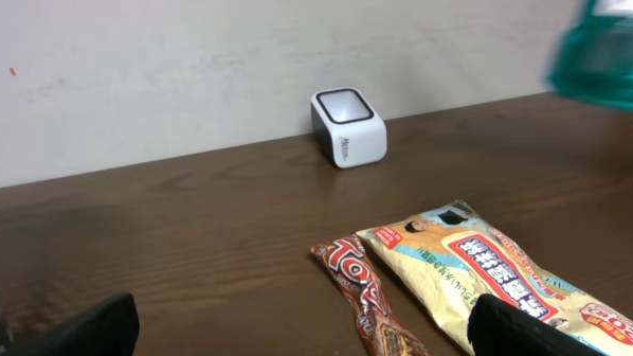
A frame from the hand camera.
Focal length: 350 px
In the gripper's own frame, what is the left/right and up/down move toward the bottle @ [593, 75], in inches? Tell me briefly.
Go 6.3 inches right and 1.9 inches up.

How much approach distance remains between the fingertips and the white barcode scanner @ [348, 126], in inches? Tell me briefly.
Still 16.4 inches.

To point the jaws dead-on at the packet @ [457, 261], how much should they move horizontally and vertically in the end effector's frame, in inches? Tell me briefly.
Go 5.1 inches right and 4.1 inches down.

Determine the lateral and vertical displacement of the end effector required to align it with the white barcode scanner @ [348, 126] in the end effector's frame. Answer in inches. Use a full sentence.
It's 2.7 inches right and 2.4 inches down in the gripper's frame.

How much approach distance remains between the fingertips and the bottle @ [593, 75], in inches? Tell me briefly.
Still 4.8 inches.

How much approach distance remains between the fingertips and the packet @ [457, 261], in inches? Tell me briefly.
Still 6.2 inches.

